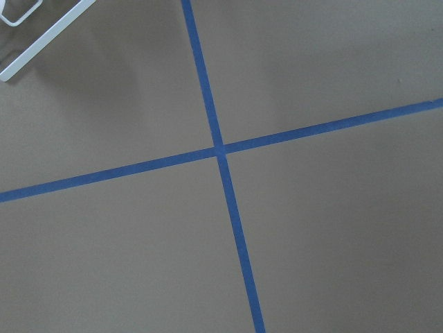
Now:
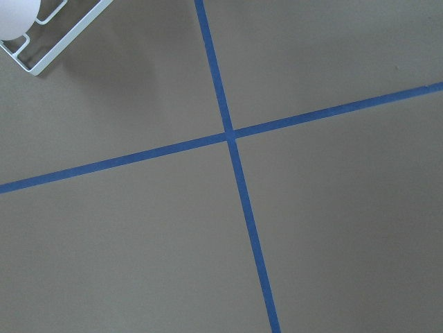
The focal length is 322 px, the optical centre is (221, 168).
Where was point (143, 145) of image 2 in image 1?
[123, 160]
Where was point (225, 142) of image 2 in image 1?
[215, 158]
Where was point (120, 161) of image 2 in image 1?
[96, 178]
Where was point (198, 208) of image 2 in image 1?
[183, 231]
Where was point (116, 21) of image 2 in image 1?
[97, 24]
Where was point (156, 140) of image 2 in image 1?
[137, 155]
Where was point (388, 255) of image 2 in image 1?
[392, 285]
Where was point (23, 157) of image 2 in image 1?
out of view
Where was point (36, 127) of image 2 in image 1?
[3, 138]
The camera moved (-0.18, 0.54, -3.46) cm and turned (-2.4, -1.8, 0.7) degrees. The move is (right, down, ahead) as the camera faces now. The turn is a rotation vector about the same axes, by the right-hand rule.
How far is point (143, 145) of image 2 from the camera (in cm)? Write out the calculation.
In image 1: (123, 160)
Lens distortion: small
With the camera's turn undone = (123, 160) rotated by (2.4, 1.8, -0.7) degrees = (134, 148)
Disparity in x = 134 - 143 = -9 px, too small to triangulate
Depth by eye ≈ 36.9 cm
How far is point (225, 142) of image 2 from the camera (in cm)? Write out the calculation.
In image 1: (215, 158)
Lens distortion: small
With the camera's turn undone = (215, 158) rotated by (2.4, 1.8, -0.7) degrees = (225, 144)
Disparity in y = 144 - 142 = 2 px, too small to triangulate
Depth by eye ≈ 36.8 cm
